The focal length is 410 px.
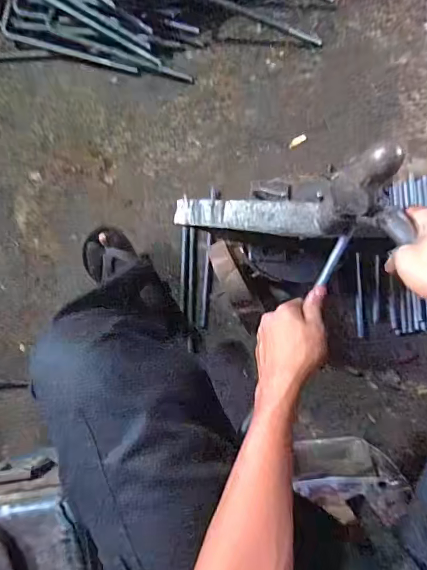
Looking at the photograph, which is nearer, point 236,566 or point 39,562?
point 236,566

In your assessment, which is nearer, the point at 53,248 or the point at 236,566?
the point at 236,566

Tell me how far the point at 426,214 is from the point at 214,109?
2.210 feet

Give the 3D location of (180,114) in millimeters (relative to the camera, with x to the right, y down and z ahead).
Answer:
(-78, -397, 954)

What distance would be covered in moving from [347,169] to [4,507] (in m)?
0.574

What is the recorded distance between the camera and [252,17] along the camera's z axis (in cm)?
94.8

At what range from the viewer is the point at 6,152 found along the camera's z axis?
39.94 inches

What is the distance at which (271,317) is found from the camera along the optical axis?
0.484 m

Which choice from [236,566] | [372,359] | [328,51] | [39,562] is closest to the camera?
[236,566]

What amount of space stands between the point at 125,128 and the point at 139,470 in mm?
816

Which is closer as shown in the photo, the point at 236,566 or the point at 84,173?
the point at 236,566

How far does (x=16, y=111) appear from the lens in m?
1.016

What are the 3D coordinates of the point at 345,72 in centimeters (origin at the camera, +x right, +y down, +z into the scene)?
(29.8, -47.8, 92.2)

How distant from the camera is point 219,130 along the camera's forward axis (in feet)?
3.078

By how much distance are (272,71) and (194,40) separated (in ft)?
0.644

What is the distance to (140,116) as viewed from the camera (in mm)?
962

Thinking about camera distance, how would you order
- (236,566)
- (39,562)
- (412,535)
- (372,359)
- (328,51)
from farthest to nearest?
(328,51), (372,359), (39,562), (412,535), (236,566)

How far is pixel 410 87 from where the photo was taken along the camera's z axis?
2.934 ft

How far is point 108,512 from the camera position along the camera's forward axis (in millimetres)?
365

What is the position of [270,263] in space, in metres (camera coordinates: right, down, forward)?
(0.096, -0.037, 0.692)

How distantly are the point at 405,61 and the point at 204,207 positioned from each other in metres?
0.675

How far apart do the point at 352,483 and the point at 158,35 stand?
1000 mm

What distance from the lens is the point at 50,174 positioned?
100.2 centimetres
